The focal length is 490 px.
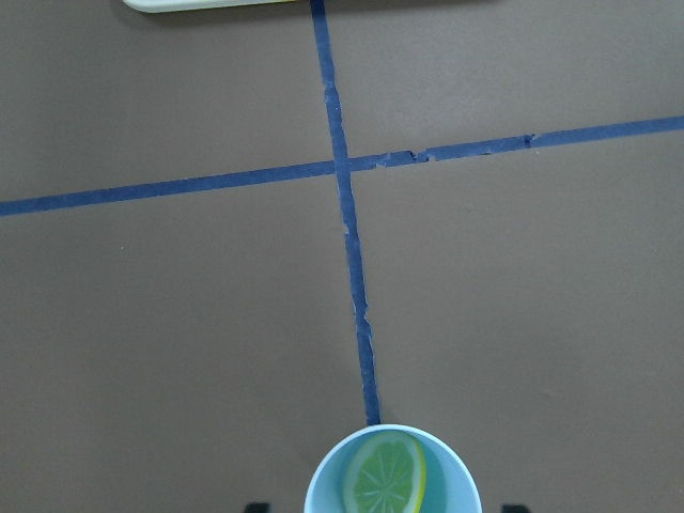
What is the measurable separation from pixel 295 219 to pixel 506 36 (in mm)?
200

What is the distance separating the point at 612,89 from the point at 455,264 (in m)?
0.17

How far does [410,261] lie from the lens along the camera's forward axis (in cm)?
32.0

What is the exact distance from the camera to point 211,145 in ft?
1.11

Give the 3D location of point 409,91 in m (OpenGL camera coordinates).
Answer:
(0.046, 0.114, -0.345)

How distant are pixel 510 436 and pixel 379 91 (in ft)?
0.79

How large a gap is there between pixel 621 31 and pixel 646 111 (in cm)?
6.3

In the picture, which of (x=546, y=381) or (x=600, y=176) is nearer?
(x=546, y=381)

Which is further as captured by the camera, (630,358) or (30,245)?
(30,245)

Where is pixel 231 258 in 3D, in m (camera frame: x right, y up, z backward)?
(-0.073, -0.002, -0.322)

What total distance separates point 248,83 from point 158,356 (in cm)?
19.4

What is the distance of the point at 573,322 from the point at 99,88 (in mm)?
357

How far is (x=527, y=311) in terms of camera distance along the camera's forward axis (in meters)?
0.31

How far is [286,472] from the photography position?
29.5 cm

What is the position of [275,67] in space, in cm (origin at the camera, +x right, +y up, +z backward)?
(-4.8, 13.2, -35.0)

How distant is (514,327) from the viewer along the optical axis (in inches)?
12.21

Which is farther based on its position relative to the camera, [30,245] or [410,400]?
[30,245]

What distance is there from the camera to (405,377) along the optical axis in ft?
1.00

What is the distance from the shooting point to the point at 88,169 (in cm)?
33.6

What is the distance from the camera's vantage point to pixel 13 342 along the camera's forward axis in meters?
0.31

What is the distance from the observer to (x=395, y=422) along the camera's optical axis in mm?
300
